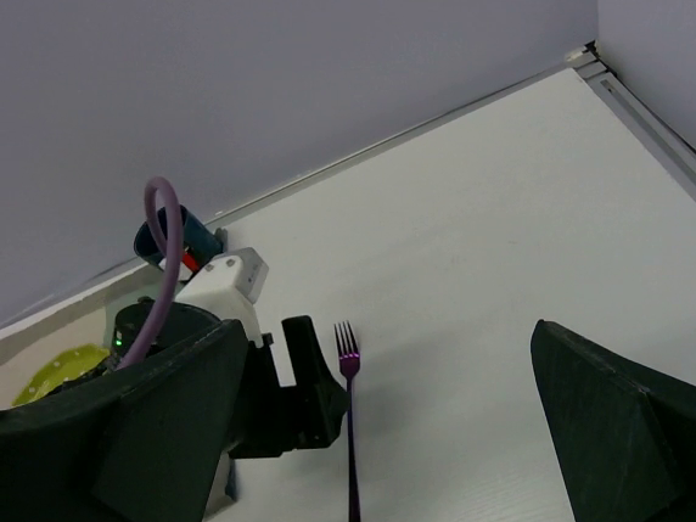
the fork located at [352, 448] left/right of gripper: left
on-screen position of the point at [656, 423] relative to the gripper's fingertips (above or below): below
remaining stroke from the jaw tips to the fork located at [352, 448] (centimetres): 8
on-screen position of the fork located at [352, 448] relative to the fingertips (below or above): below
